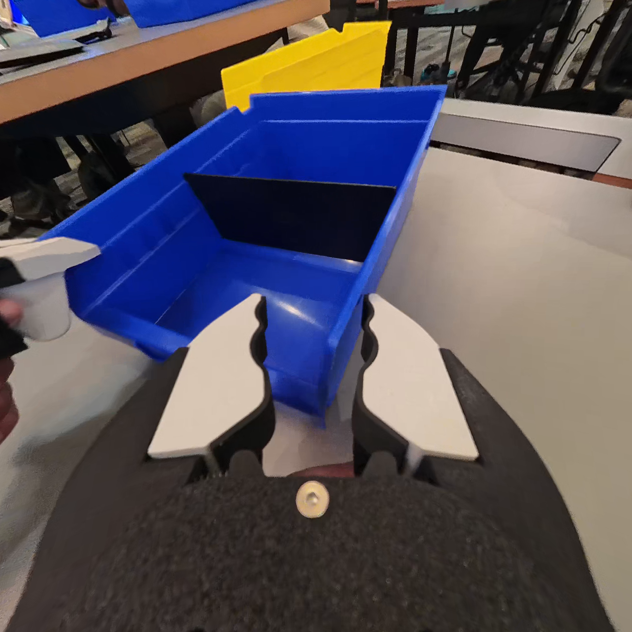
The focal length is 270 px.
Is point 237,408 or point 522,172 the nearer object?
point 237,408

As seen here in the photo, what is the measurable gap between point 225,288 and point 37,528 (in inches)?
8.09

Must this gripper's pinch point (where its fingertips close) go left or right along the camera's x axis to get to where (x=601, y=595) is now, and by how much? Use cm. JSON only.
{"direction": "right", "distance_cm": 12.8}

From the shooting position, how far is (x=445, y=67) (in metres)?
2.350

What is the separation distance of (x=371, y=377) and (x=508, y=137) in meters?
0.471

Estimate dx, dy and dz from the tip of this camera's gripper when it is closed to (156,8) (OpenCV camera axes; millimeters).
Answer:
(-306, -583, 367)

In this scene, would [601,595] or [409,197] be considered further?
[409,197]

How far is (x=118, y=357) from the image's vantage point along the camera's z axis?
23.7 cm

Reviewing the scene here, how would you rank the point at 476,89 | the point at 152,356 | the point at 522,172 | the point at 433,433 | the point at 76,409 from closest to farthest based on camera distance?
the point at 433,433
the point at 152,356
the point at 76,409
the point at 522,172
the point at 476,89

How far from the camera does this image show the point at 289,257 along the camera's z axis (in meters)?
0.273

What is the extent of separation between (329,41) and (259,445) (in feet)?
2.242

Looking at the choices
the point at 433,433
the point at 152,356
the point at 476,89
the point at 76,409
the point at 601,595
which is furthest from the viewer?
the point at 476,89

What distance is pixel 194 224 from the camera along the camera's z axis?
0.268m

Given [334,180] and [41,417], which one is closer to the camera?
[41,417]

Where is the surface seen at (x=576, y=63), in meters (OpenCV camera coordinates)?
(2.103, -2.039, 2.142)

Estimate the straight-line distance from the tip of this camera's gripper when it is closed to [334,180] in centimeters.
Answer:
24.1

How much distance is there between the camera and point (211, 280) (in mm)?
273

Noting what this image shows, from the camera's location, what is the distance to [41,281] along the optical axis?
163 millimetres

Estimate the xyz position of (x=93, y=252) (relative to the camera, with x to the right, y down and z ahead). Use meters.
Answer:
(-0.158, -0.045, 0.189)

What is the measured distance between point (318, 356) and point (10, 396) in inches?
7.92

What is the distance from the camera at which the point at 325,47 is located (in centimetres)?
49.0

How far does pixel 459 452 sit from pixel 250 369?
59 mm

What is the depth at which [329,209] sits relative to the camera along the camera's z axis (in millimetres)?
215

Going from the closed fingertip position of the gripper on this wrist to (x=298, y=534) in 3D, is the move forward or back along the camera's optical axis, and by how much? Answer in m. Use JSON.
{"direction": "back", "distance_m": 0.099}

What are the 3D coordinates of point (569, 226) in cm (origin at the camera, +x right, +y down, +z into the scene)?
(24.4, -8.6, 25.5)

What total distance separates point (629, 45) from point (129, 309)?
6.058 ft

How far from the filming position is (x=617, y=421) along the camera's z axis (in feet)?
0.514
